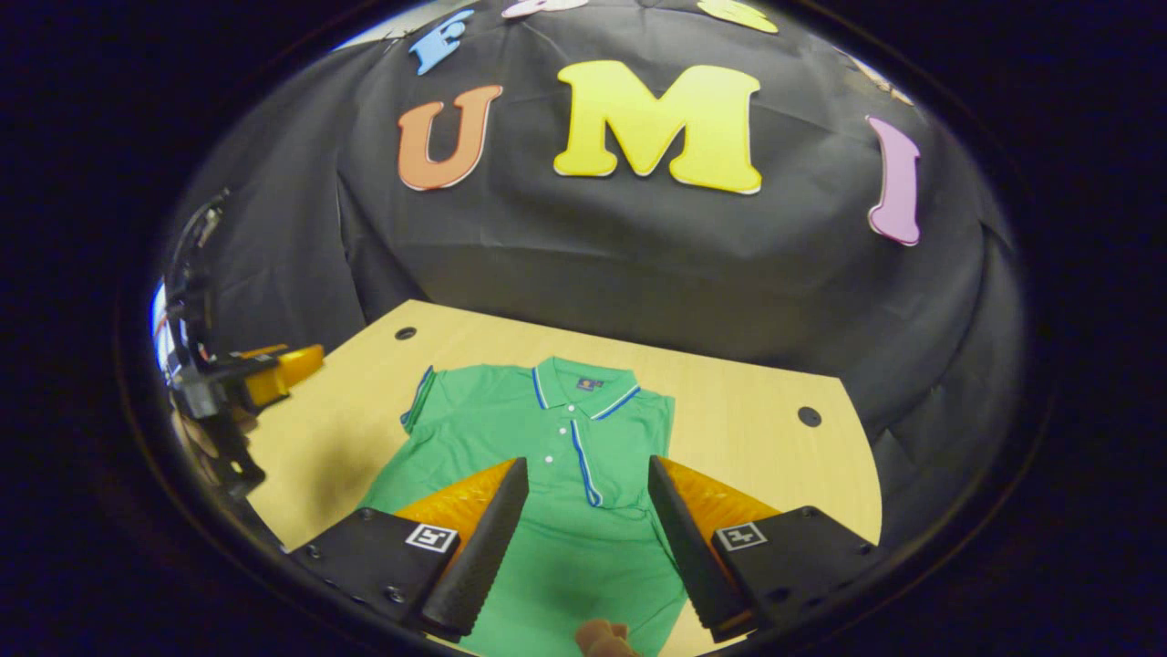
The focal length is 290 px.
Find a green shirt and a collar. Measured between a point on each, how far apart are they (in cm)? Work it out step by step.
Green shirt: at (565, 413), depth ~ 42.2 cm
Collar: at (609, 398), depth ~ 45.5 cm
Gap in the image plane ~ 7.0 cm
Depth gap = 45.5 - 42.2 = 3.3 cm
Total distance = sqrt(gap in the image plane**2 + depth gap**2) = sqrt(7.0**2 + 3.3**2) = 7.7 cm
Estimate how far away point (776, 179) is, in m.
0.34
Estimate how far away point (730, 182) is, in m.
0.38
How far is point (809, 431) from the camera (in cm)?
37.4
